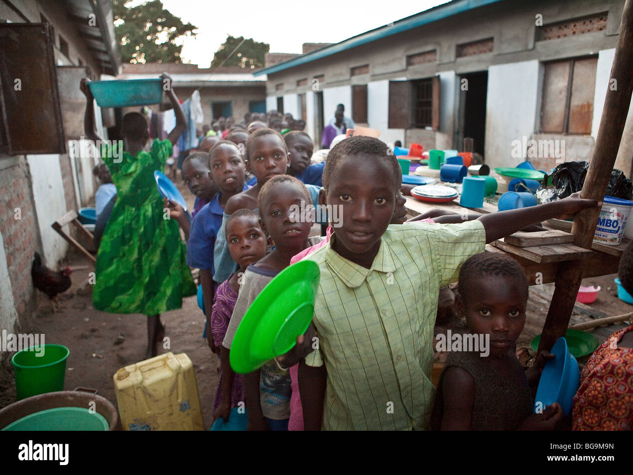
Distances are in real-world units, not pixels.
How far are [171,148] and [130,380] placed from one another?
200 cm

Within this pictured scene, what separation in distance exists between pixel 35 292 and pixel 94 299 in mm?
1377

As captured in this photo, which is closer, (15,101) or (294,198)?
(294,198)

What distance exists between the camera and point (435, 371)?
80.0 inches

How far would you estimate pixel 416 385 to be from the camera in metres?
1.38

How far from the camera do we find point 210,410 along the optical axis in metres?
2.89

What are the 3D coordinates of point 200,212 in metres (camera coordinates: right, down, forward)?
(-0.78, -0.17, 2.81)

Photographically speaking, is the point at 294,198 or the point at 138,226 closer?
the point at 294,198

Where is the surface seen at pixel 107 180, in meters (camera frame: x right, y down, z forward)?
(-2.95, -0.81, 5.93)

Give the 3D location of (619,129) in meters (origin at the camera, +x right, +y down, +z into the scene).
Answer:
(1.17, -0.42, 1.62)

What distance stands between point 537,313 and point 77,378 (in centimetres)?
386

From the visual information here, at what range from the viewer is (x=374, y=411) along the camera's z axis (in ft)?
4.44

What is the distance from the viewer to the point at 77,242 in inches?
229

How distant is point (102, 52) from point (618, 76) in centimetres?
1292

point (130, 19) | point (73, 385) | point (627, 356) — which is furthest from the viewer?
point (130, 19)

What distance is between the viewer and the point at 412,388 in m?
1.37

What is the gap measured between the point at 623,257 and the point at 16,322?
4.15m

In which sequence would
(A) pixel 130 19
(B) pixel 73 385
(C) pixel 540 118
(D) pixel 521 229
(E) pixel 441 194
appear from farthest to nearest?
(A) pixel 130 19, (C) pixel 540 118, (B) pixel 73 385, (E) pixel 441 194, (D) pixel 521 229

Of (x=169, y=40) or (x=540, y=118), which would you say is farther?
(x=169, y=40)

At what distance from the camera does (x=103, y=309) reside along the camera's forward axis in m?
3.36

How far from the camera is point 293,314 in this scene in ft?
3.51

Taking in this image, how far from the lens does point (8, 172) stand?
12.2ft

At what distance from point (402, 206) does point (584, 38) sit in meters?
6.27
